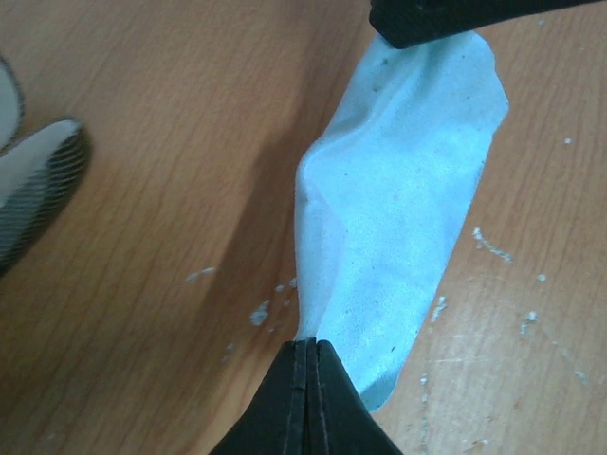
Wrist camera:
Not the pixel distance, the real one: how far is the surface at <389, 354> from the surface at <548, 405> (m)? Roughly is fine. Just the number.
0.07
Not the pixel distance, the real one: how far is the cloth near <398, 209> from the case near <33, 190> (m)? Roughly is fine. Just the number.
0.13
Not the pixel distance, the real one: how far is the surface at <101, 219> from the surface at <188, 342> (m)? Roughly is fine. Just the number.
0.05
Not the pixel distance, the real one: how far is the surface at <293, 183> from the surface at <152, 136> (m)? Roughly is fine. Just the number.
0.06
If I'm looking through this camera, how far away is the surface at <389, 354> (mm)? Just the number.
131
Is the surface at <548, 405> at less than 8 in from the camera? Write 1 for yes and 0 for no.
1
